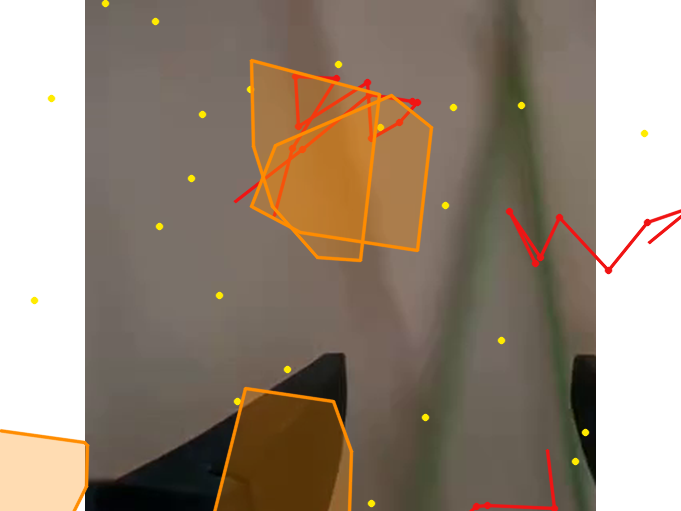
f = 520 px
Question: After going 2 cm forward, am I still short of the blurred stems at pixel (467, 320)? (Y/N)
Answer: Y

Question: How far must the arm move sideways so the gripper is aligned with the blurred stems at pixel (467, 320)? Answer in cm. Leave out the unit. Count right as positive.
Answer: +0.4

